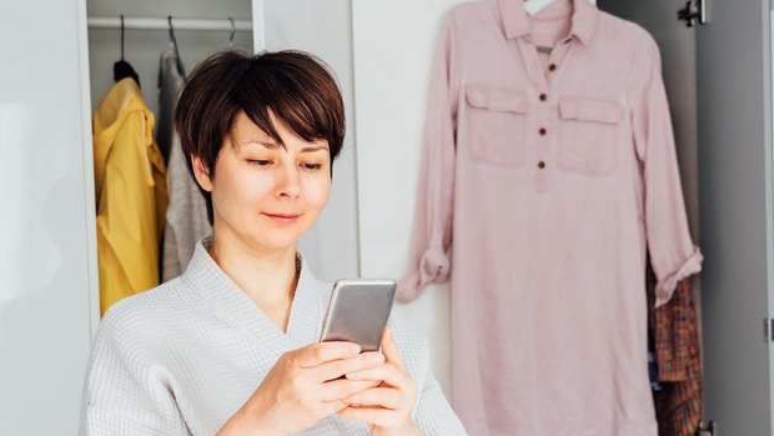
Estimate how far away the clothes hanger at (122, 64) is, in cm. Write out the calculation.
Edges: (120, 14), (139, 87)
Actual size: about 20.4 cm
Size in the image = sqrt((139 - 120)^2 + (87 - 14)^2) = 75 px
Focal length: about 970 px
Distance = focal length * actual size / size in the image = 970 * 20.4 / 75 = 263.8 cm
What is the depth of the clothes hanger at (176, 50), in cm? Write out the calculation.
Edges: (168, 15), (182, 76)
Actual size: about 17.4 cm
Size in the image = sqrt((182 - 168)^2 + (76 - 15)^2) = 63 px
Distance = focal length * actual size / size in the image = 970 * 17.4 / 63 = 267.9 cm
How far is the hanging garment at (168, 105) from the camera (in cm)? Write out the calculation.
Edges: (174, 50), (164, 161)
Actual size: about 30.6 cm
Size in the image = sqrt((174 - 164)^2 + (161 - 50)^2) = 111 px
Distance = focal length * actual size / size in the image = 970 * 30.6 / 111 = 267.4 cm
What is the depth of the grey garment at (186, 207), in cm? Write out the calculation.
Edges: (175, 133), (166, 282)
Actual size: about 38.2 cm
Size in the image = sqrt((175 - 166)^2 + (282 - 133)^2) = 149 px
Distance = focal length * actual size / size in the image = 970 * 38.2 / 149 = 248.7 cm
